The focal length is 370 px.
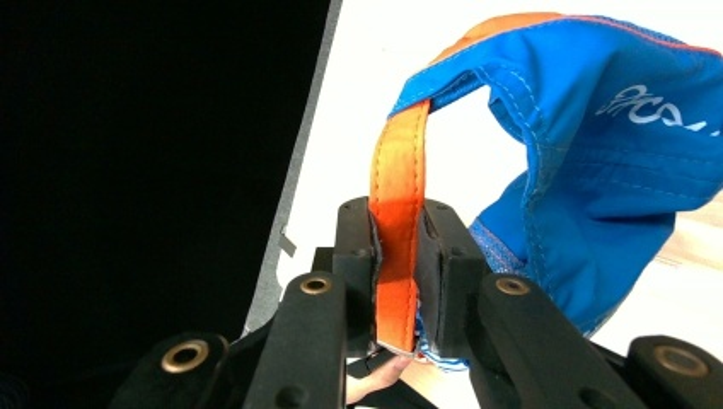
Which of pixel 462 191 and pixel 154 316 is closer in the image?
pixel 462 191

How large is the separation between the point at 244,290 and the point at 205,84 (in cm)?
80.8

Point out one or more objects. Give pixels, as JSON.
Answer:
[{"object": "orange band", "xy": [396, 247]}]

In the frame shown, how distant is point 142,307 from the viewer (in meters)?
1.20

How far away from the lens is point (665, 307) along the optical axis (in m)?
0.28

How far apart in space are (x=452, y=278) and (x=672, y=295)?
29.8cm

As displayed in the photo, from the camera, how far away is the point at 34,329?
1005 millimetres

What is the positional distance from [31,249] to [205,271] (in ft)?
1.61

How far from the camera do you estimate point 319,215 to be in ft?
1.82

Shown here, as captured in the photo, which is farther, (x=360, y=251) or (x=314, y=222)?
(x=314, y=222)

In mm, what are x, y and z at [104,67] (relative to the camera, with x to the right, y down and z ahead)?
(-589, -315, 846)

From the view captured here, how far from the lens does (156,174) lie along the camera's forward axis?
1.04 metres

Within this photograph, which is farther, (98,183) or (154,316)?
(154,316)

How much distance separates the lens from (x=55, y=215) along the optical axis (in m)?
0.91

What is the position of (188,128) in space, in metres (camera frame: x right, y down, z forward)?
(-0.486, -0.213, 1.041)

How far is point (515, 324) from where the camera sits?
6.0cm

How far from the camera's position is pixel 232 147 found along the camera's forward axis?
1174mm

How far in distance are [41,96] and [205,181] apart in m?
0.45
